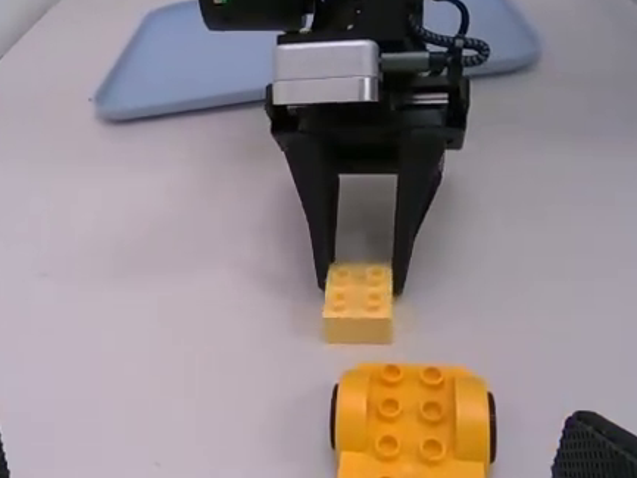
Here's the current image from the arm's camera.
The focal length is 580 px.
Prompt: hey which is further back, the surface at 534,346 or the surface at 452,13
Response: surface at 452,13

Prompt: Tell me the distance from the camera to the surface at 490,280. (in centimeters) Just the number.
Response: 30.2

Prompt: how far between the surface at 452,13 and the surface at 522,302
(in centimeters) Just the number.
Response: 36.7

Prompt: What's the distance from my viewpoint to the surface at 284,314? (in centimeters) Just the number.
Response: 29.9

Prompt: Roughly how far is the surface at 483,318 from the surface at 534,346 in the actual scene? (in centimeters) Just the number.
Response: 2.7

Prompt: If I'm looking through this camera, how far away is the surface at 483,318? (in centimeters) Just the number.
Response: 28.3

Prompt: In three-dimensional space, how far apart are the surface at 114,330 and the surface at 490,280? (in centimeters) Just the number.
Response: 20.0

